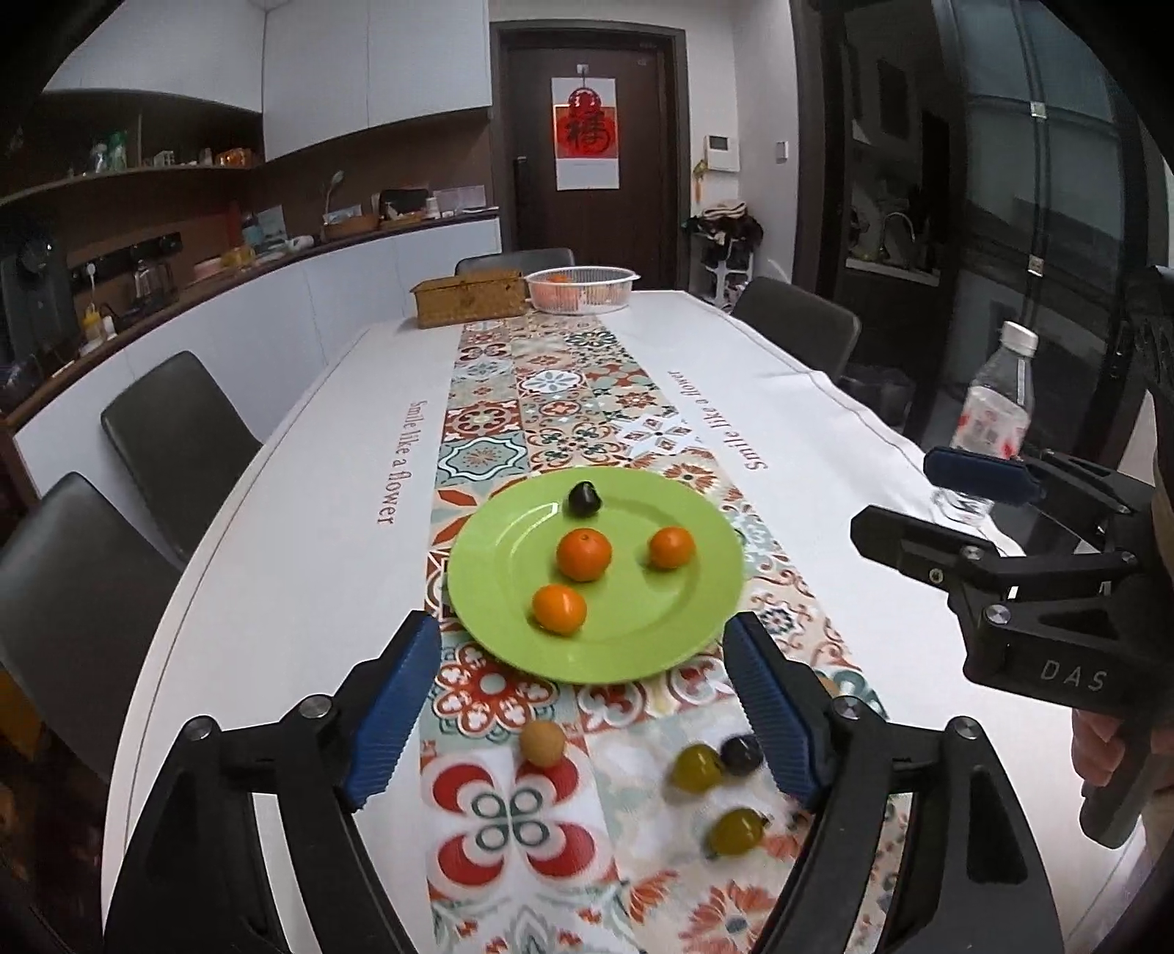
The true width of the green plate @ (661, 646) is 21.5 cm.
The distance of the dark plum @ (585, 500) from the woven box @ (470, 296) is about 75.5 cm.
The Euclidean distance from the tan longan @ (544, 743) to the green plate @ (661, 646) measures 9.5 cm.
